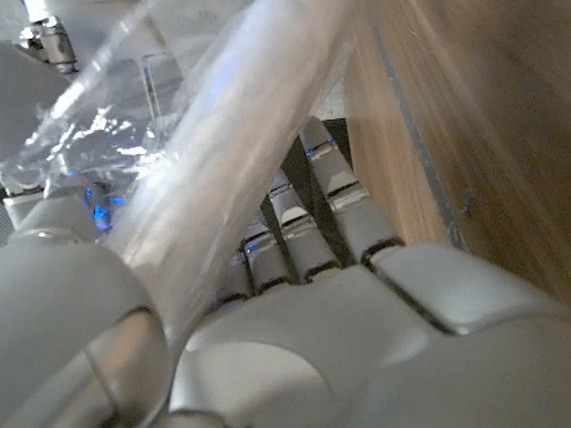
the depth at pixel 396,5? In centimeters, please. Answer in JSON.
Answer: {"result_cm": 44.1}
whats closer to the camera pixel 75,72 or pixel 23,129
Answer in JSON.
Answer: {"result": "pixel 23,129"}
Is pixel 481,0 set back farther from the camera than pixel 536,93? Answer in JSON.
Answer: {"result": true}
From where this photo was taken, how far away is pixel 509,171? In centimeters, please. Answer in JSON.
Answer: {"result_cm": 21.9}
